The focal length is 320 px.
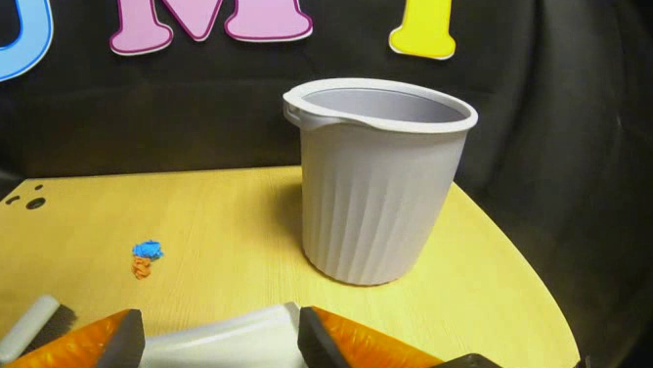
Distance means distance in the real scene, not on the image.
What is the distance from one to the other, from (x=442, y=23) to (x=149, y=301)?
28.01 inches

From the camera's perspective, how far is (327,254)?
1.238 ft

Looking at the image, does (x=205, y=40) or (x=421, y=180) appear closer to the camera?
(x=421, y=180)

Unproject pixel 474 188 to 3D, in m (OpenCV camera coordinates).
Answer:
(0.406, 0.014, 0.773)

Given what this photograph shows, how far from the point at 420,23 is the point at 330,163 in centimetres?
41.1

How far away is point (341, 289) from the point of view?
0.386m

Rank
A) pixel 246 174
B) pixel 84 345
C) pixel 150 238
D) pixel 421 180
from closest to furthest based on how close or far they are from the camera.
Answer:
pixel 84 345 < pixel 421 180 < pixel 150 238 < pixel 246 174

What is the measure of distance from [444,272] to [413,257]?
82mm

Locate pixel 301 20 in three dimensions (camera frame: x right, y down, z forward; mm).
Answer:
(-19, -301, 451)

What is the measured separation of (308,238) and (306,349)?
273 mm

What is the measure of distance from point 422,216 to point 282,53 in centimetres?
36.6

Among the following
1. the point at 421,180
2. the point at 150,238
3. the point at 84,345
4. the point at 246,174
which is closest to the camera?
the point at 84,345

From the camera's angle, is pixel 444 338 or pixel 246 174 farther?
pixel 246 174

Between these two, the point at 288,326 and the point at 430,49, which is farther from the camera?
the point at 430,49

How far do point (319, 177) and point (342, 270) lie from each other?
0.139m

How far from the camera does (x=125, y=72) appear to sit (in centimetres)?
42.2

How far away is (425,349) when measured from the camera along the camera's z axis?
0.303 meters

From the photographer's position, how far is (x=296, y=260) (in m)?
0.427

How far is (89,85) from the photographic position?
410 mm

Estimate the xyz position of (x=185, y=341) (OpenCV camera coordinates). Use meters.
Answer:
(-0.136, 0.196, 0.273)

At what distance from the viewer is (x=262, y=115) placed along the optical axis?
550 millimetres

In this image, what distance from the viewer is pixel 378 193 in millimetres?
301

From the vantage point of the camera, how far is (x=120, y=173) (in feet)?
1.813
